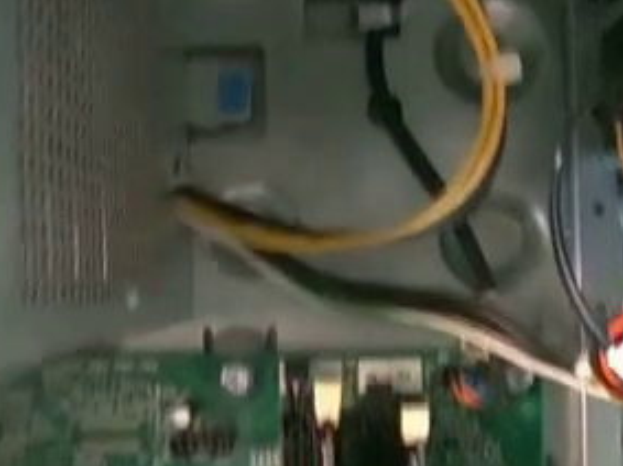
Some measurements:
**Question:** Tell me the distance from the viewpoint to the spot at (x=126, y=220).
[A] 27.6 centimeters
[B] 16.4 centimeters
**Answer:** [B]

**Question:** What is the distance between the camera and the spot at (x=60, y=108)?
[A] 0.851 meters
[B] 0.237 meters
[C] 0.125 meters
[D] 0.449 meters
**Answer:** [C]

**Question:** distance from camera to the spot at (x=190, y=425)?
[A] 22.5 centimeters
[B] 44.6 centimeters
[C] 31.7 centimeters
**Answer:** [A]

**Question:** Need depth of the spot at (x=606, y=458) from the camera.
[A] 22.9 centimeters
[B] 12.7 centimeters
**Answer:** [A]

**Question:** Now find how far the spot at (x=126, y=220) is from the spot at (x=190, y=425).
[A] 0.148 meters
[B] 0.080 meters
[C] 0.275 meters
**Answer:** [B]

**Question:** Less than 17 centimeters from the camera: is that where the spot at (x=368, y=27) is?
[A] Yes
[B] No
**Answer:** [B]

